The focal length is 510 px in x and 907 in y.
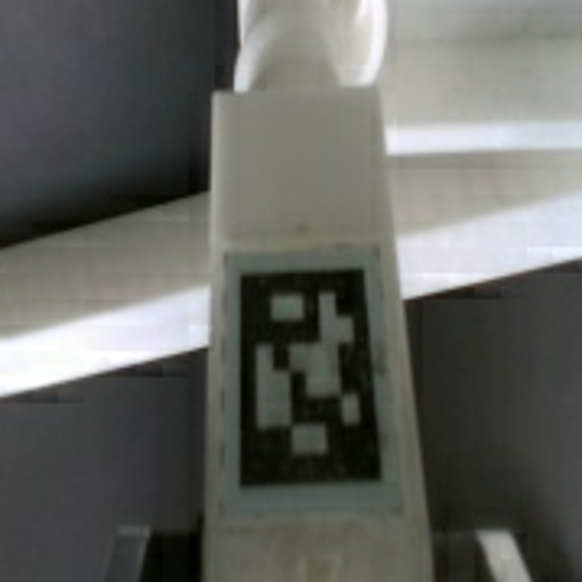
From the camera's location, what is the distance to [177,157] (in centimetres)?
20.0

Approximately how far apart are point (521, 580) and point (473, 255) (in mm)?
116

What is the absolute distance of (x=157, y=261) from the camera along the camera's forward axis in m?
0.198

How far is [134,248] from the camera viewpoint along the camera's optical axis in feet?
0.664

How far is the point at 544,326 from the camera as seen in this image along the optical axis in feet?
0.840

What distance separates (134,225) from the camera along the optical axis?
8.13 inches

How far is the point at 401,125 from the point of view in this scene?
0.538ft

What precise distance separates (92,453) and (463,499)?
0.227 meters

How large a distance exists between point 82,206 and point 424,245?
0.445 feet

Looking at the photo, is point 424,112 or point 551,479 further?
point 551,479

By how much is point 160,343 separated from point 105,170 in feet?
0.146

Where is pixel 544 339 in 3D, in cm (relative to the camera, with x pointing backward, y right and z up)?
(-26.0, 12.5, -1.4)

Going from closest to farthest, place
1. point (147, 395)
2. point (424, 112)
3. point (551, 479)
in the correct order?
point (424, 112)
point (147, 395)
point (551, 479)

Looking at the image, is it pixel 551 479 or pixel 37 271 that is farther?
pixel 551 479

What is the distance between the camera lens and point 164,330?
196mm

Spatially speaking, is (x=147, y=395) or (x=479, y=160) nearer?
(x=479, y=160)

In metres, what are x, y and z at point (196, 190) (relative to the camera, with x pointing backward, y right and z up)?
(-0.208, -0.039, 0.023)

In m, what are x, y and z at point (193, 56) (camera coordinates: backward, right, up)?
(-0.181, -0.035, 0.047)

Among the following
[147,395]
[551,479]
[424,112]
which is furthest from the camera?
[551,479]

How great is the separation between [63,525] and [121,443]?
74 mm

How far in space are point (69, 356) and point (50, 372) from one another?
0.011m

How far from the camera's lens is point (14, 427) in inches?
10.92

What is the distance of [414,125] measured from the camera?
163 mm
